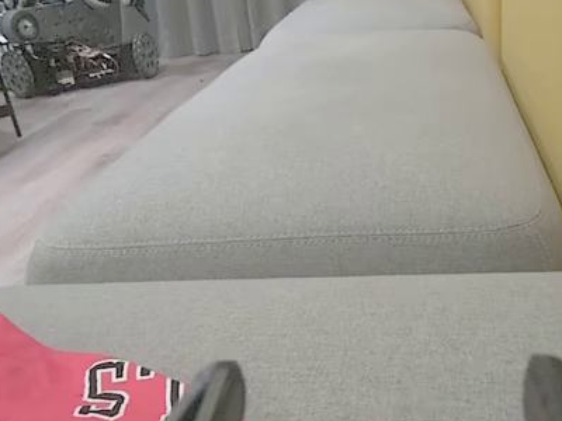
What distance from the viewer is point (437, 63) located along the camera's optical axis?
47.04 inches

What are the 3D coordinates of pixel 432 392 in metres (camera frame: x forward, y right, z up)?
(0.330, 0.075, -0.090)

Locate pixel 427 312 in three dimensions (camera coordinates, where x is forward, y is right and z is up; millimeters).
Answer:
(414, 90, -62)

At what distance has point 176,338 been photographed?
1.388 ft

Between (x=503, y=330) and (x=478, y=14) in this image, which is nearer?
(x=503, y=330)

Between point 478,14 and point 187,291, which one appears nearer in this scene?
point 187,291

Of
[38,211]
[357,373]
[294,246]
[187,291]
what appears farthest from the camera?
[38,211]

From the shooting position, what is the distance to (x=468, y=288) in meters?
0.442

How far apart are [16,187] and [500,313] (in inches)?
76.36

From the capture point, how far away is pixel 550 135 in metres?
0.826

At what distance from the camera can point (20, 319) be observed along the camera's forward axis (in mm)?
492

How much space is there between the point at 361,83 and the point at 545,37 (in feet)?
0.905

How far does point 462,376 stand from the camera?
33.8 centimetres

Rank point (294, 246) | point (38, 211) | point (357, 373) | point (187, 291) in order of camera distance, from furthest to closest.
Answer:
point (38, 211)
point (294, 246)
point (187, 291)
point (357, 373)

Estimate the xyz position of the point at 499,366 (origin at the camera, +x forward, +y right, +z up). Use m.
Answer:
(0.344, 0.114, -0.081)

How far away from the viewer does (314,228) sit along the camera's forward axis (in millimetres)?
675

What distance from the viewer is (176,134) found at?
955 millimetres

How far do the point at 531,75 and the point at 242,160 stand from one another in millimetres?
463

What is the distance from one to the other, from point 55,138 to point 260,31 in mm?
1622

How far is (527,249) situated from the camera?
64.2 cm

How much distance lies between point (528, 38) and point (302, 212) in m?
0.560

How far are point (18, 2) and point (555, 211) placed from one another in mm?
3522

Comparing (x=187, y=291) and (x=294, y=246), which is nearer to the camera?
(x=187, y=291)
